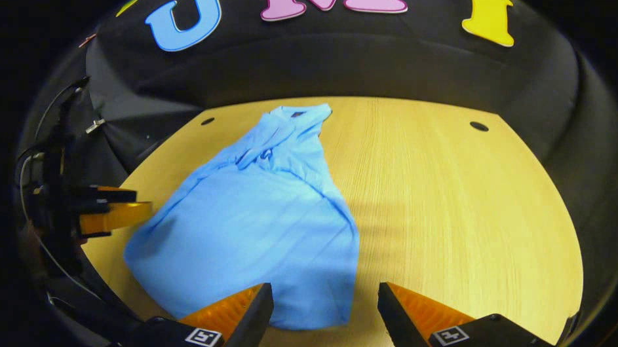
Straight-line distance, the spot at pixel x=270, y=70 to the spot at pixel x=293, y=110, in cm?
18.6

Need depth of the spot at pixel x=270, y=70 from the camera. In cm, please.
57.5

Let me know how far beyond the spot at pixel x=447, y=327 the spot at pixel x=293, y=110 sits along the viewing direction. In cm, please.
50.5

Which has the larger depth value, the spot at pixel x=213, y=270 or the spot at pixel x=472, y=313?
spot at pixel x=213, y=270

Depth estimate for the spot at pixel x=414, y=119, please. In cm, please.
44.7

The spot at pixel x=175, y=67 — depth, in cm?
54.4

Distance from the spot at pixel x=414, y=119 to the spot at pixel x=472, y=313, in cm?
46.3

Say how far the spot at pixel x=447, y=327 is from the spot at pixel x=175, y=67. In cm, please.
90.6

